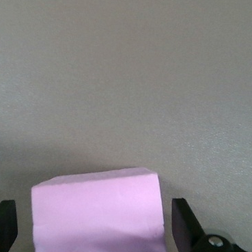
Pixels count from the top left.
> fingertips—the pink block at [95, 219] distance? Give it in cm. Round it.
4
